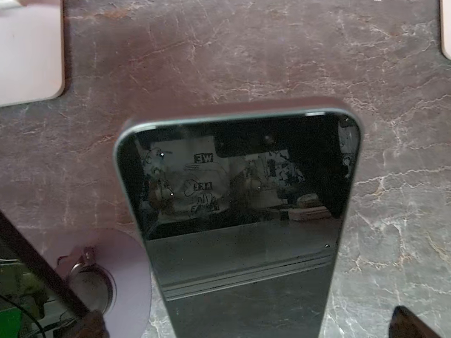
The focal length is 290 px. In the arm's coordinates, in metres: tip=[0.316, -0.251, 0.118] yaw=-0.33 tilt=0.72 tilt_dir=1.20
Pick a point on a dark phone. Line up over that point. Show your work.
Dark phone: pixel (240, 234)
Spot straight below the gripper: (246, 304)
Gap right in the image: about -0.003 m
Gap up in the image: about 0.027 m
Image right, in the arm's axes = (cos(yaw), sin(yaw)) = (cos(-0.33), sin(-0.33)) = (0.946, -0.324)
Image up, in the arm's axes = (-sin(yaw), cos(yaw)) = (0.324, 0.946)
Move = gap right * image right + gap up * image up = -0.003 * (0.946, -0.324) + 0.027 * (0.324, 0.946) = (0.006, 0.027) m
Target = tip + move = (0.316, -0.251) + (0.006, 0.027) = (0.322, -0.224) m
Length of the move = sqrt(0.006^2 + 0.027^2) = 0.028 m
Lined up before the move (within 0.02 m)? 0.028 >= 0.02, so no
